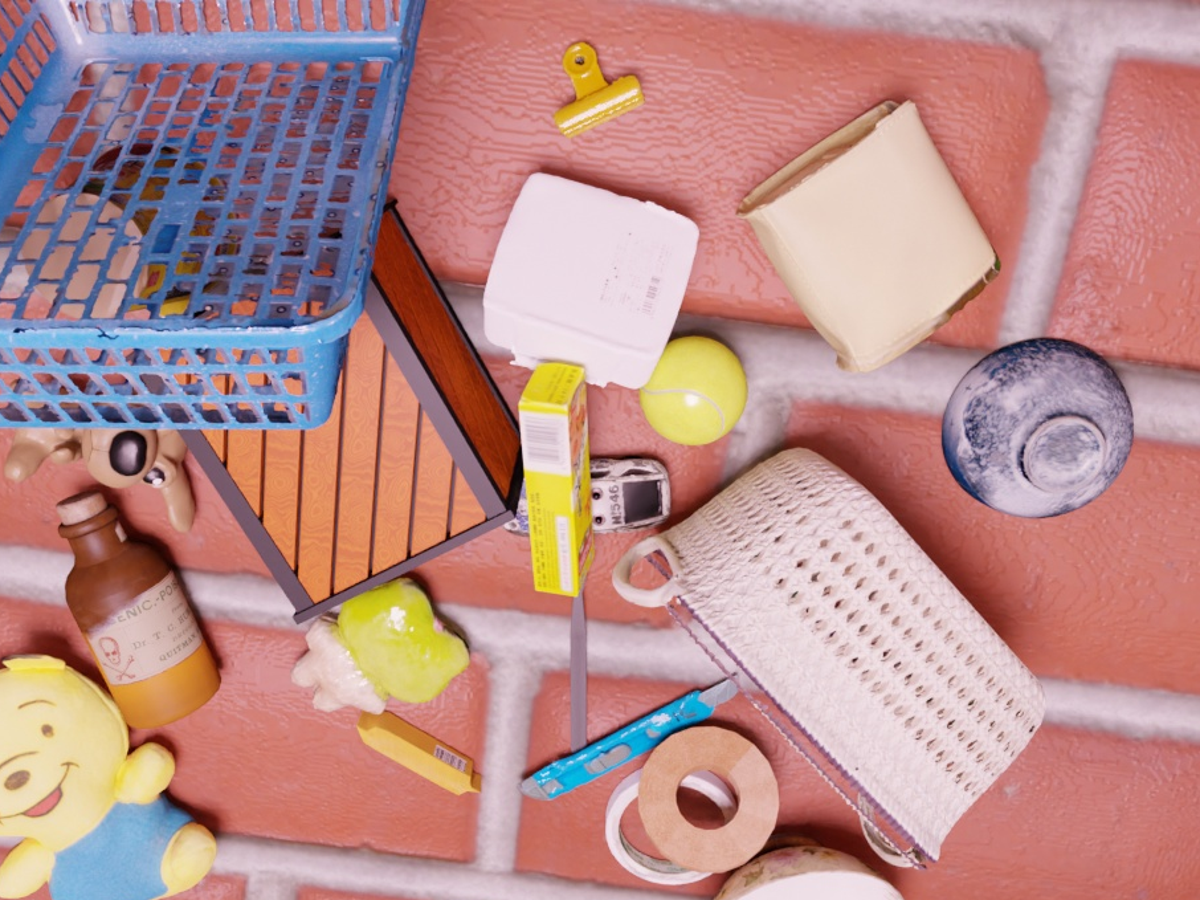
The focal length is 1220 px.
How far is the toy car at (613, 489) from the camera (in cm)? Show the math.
Edge pixels: (520, 496), (670, 494)
Real size ~ 9.6 cm
Size in the image = sqrt((670 - 520)**2 + (496 - 494)**2) = 150 px
Distance from the camera = focal length * real size / size in the image = 1220 * 9.6 / 150 = 78.1 cm
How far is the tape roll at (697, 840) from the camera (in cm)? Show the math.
Edge pixels: (709, 725), (709, 872)
Real size ~ 10.0 cm
Size in the image = 872 - 725 = 147 px
Distance from the camera = focal length * real size / size in the image = 1220 * 10.0 / 147 = 83.0 cm
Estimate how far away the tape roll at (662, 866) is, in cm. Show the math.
Edge pixels: (605, 811), (734, 811)
Real size ~ 9.2 cm
Size in the image = 734 - 605 = 129 px
Distance from the camera = focal length * real size / size in the image = 1220 * 9.2 / 129 = 87.0 cm
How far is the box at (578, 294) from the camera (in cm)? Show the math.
Edge pixels: (494, 256), (680, 309)
Real size ~ 11.4 cm
Size in the image = sqrt((680 - 494)**2 + (309 - 256)**2) = 193 px
Distance from the camera = focal length * real size / size in the image = 1220 * 11.4 / 193 = 72.1 cm
